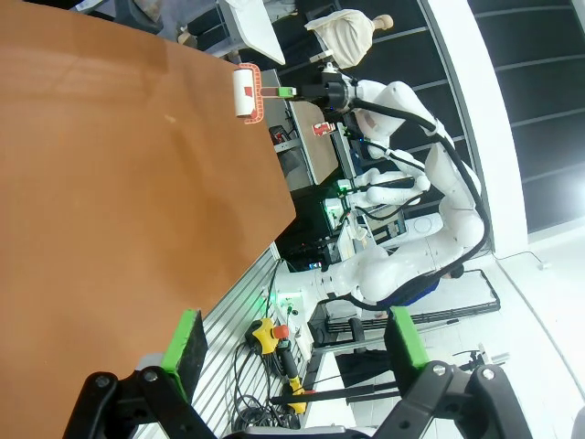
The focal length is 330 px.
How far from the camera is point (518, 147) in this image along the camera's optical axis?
2.830 meters

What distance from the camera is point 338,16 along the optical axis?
7.137ft

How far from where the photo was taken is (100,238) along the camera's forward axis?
1.311ft

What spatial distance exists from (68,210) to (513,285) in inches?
129.09

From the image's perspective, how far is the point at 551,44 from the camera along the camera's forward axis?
235.0 centimetres

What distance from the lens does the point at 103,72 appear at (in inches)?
17.93

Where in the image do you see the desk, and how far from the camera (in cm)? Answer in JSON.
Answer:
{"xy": [110, 183], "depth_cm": 43.9}

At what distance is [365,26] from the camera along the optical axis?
219.5cm

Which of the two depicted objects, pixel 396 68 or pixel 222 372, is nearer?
pixel 222 372

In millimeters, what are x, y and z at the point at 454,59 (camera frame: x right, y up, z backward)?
(1593, 1612, -2701)

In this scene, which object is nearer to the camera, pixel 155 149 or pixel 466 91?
pixel 155 149

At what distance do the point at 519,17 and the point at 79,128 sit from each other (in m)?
3.889

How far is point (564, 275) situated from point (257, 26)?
3.161 meters

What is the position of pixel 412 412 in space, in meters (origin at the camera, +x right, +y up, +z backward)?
(0.035, -0.055, -0.081)

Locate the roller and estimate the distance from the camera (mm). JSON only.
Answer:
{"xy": [248, 91], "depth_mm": 650}

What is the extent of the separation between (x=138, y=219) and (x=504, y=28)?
12.146ft

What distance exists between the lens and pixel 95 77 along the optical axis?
0.437m

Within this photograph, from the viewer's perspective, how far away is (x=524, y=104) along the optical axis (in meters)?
2.675

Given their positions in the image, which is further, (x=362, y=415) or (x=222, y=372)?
(x=362, y=415)
